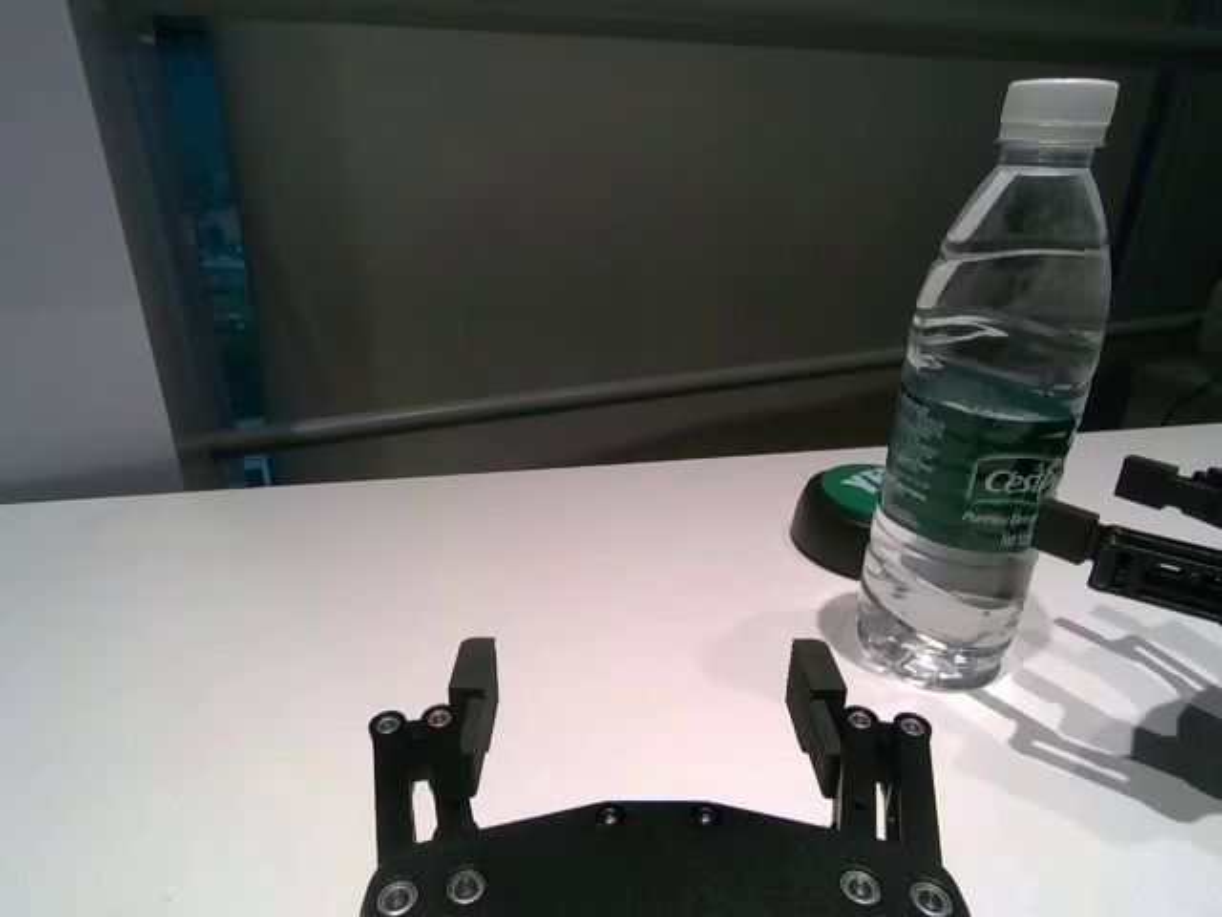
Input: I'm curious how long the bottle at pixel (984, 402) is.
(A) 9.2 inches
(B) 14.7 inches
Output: A
